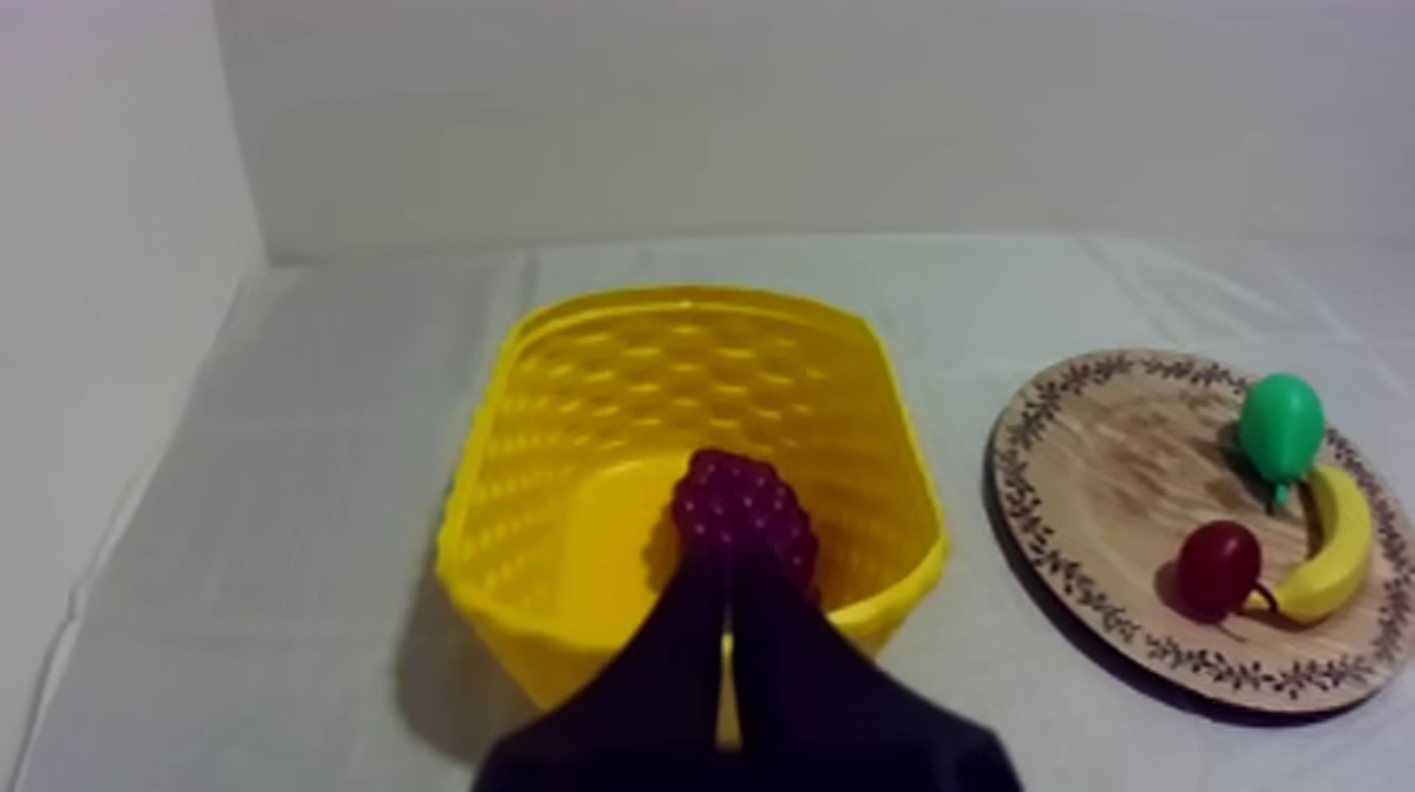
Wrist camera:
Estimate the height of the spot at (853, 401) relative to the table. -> Around 0.073 m
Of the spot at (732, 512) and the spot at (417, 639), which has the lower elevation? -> The spot at (417, 639)
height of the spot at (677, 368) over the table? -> Around 0.061 m
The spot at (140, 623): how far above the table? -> Around 0.000 m
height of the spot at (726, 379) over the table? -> Around 0.054 m
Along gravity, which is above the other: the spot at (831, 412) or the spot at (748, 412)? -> The spot at (831, 412)
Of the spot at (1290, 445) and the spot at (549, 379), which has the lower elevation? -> The spot at (1290, 445)
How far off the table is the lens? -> Around 0.334 m
